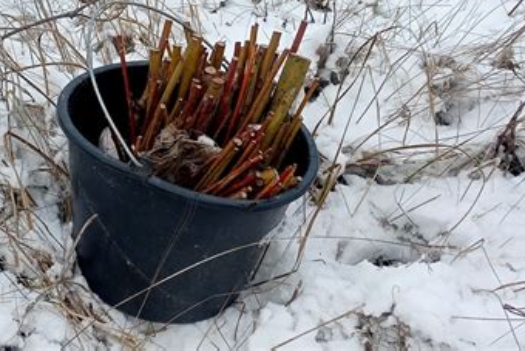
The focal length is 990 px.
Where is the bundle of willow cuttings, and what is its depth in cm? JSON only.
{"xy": [221, 115], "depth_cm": 116.3}
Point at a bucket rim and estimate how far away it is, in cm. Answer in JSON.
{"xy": [169, 184], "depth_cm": 105.6}
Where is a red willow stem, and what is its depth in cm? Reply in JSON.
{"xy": [127, 87], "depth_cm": 116.4}
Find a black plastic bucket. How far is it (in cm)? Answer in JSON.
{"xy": [159, 217], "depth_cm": 109.8}
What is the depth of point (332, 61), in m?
1.542
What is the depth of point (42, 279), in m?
1.208
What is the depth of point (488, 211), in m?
1.343
